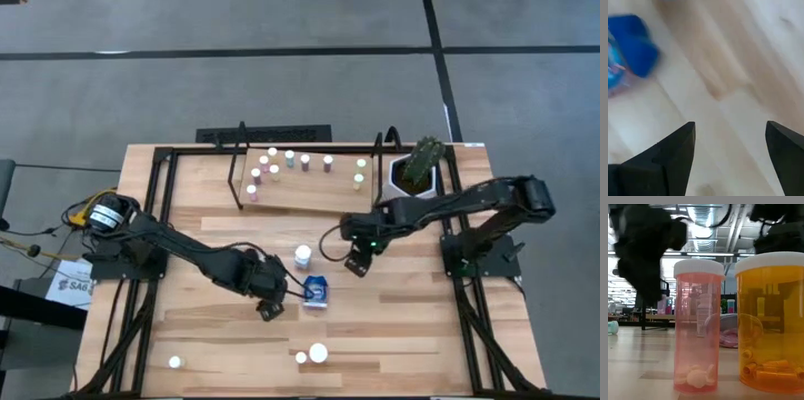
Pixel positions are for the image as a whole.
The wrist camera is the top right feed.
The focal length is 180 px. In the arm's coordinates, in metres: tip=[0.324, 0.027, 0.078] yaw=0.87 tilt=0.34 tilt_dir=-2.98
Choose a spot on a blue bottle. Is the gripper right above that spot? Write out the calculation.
Blue bottle: at (612, 46)
Going straight down, the gripper lands at: (746, 105)
Error right in the picture: about -0.123 m
Error up in the picture: about 0.059 m
Picture right, in the arm's axes = (cos(yaw), sin(yaw)) = (cos(0.87), sin(0.87)) = (0.645, 0.764)
Picture up, in the arm's axes = (-sin(yaw), cos(yaw)) = (-0.764, 0.645)
Move = error right * picture right + error up * picture up = -0.123 * (0.645, 0.764) + 0.059 * (-0.764, 0.645) = (-0.124, -0.056) m
Goal = tip + move = (0.324, 0.027) + (-0.124, -0.056) = (0.200, -0.029) m
Distance to move = sqrt((-0.124)^2 + (-0.056)^2) = 0.136 m
Lined up (within 0.02 m)? 0.136 >= 0.02, so no
